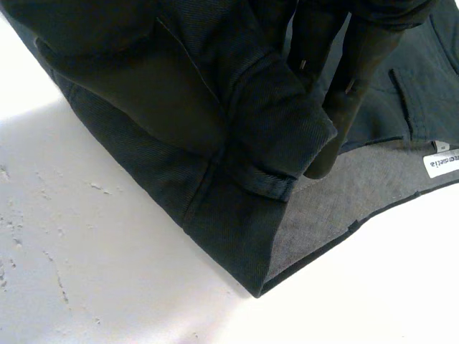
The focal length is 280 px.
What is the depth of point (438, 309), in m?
0.172
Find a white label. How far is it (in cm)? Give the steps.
Location: (439, 163)
Edge pixels: (440, 152), (445, 173)
Size in the image = sqrt((445 - 440)^2 + (173 - 152)^2) = 22 px
Actual size ≈ 1.7 cm
Depth = focal length * actual size / size in the image = 280 * 1.7 / 22 = 21.6 cm
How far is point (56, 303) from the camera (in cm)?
9.5
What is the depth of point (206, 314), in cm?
11.3
